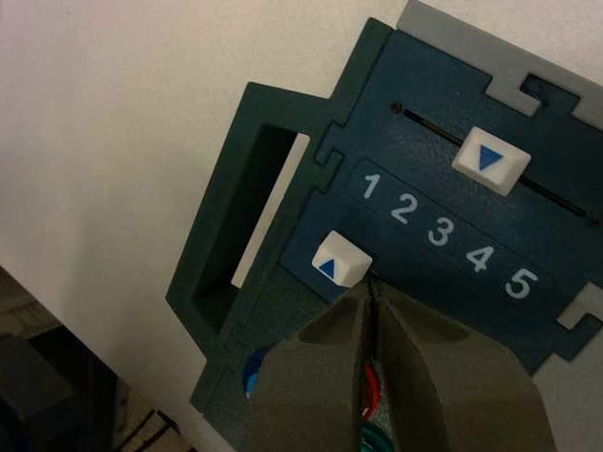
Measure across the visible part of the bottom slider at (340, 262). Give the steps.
True span ≈ 1.5 cm
Edges: (329, 278), (353, 245)
Apparent span = √((353 - 329)² + (278 - 245)²) = 41 px
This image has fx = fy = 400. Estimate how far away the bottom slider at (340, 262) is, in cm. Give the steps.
Distance = focal length × true span / apparent span = 400 × 1.5 / 41 = 14.6 cm
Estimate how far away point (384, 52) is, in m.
0.133
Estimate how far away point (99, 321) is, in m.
0.376
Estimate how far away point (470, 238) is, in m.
0.130
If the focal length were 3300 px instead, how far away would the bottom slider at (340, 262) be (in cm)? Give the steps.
Distance = focal length × true span / apparent span = 3300 × 1.5 / 41 = 120.7 cm
